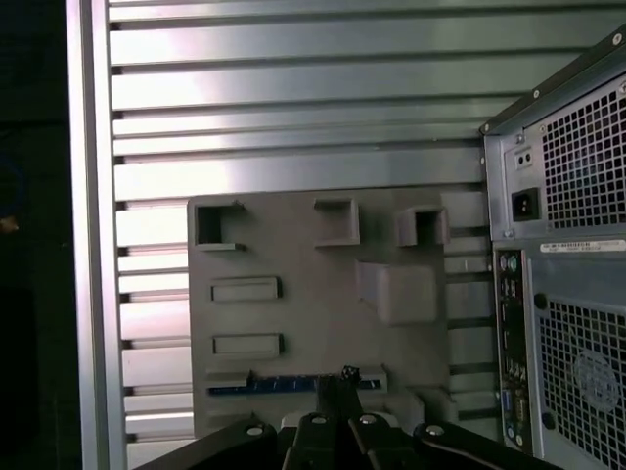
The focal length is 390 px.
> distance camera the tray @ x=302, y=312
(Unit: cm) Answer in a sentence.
Looking through the camera, the tray @ x=302, y=312 is about 32.6cm away.
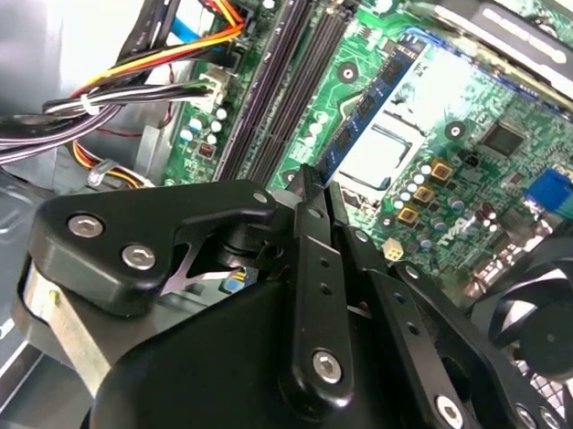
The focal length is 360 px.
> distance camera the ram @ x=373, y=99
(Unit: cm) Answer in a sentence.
Looking through the camera, the ram @ x=373, y=99 is about 15.2cm away.
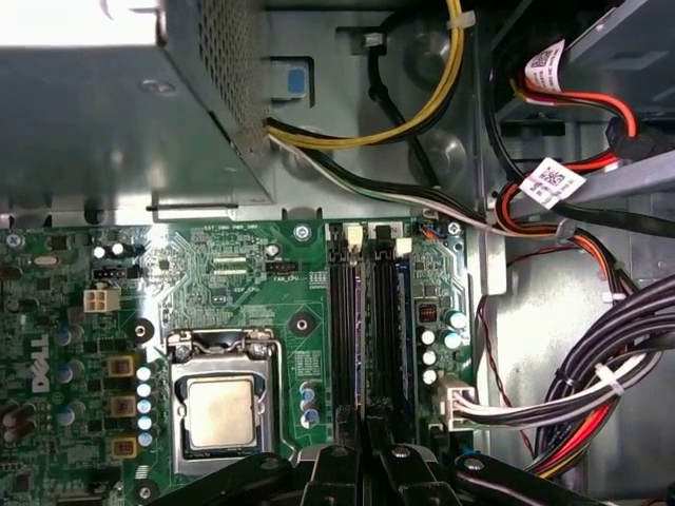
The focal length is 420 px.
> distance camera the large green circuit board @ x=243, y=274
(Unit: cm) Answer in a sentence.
Looking through the camera, the large green circuit board @ x=243, y=274 is about 19.7cm away.
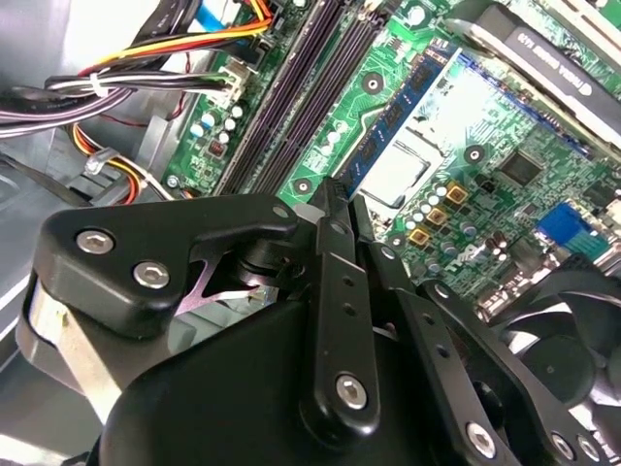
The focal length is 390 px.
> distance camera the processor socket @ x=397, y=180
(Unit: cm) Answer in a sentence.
Looking through the camera, the processor socket @ x=397, y=180 is about 23.6cm away.
